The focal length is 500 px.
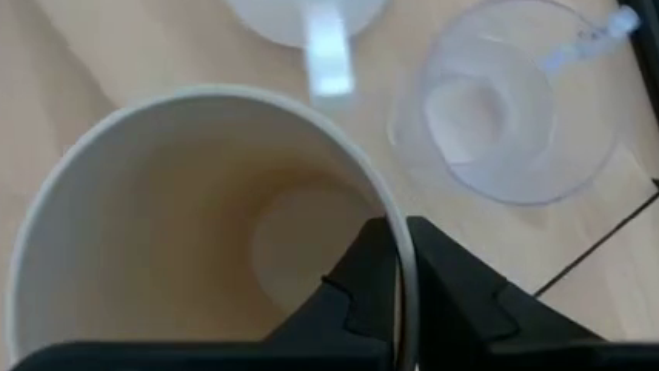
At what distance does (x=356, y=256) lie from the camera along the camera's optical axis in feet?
0.277

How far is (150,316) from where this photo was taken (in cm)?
13.0

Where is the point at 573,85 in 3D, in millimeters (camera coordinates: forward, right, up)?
(255, 130, 53)

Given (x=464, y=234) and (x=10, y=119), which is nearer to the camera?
(x=464, y=234)

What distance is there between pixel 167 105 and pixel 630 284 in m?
0.303

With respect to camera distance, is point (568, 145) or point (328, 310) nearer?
point (328, 310)

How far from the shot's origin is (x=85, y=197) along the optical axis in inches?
4.25

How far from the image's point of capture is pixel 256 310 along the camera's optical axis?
0.168 metres

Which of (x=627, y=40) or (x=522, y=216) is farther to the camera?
(x=627, y=40)

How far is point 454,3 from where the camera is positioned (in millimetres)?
251

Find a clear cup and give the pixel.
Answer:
(508,119)

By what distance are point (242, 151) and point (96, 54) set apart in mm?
152

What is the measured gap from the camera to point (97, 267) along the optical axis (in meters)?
0.116

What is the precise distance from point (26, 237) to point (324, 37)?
0.105m

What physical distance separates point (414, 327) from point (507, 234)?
0.183m

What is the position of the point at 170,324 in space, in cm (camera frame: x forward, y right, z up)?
(13.4, -4.1, -3.6)

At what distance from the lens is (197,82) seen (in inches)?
9.58

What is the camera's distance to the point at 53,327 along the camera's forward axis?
0.104 m
